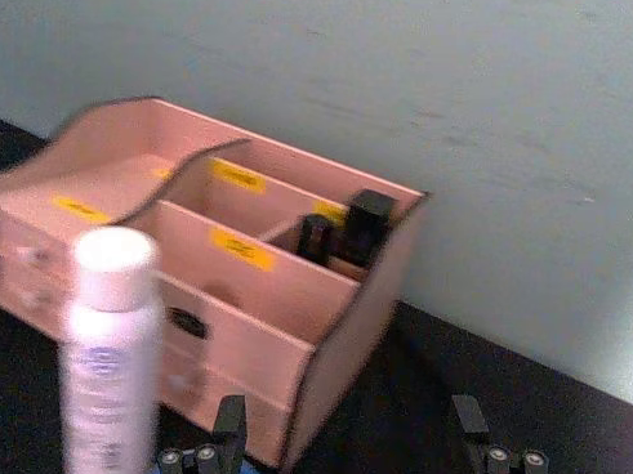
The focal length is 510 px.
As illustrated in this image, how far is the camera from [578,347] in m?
0.456

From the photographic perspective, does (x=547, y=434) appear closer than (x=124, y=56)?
Yes

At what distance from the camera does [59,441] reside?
0.971ft

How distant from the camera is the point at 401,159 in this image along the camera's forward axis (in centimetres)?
47.9

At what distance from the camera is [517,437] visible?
1.206 feet

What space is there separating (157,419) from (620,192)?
0.387 metres

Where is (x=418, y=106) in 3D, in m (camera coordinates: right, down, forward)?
(0.091, -0.117, 0.456)

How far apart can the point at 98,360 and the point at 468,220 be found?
34.5 centimetres

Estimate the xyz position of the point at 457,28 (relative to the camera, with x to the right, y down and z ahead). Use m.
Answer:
(0.116, -0.172, 0.420)

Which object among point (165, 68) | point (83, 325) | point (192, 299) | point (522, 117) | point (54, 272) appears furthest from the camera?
point (165, 68)

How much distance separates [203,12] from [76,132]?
0.199 m

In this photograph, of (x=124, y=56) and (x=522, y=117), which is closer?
(x=522, y=117)

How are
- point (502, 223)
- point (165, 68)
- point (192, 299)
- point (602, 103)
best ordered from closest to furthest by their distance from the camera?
point (192, 299) → point (602, 103) → point (502, 223) → point (165, 68)

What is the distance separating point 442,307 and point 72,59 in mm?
534

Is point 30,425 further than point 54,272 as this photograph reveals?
No

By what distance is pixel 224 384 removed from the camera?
0.314 m

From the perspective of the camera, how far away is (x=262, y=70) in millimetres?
517

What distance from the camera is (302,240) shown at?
0.350m

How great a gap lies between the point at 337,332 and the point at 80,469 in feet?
0.508

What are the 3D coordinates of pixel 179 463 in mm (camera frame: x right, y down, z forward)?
(-36, 60, 132)

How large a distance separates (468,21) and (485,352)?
285 millimetres

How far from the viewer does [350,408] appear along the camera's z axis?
1.182 ft

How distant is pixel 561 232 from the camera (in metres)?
0.433
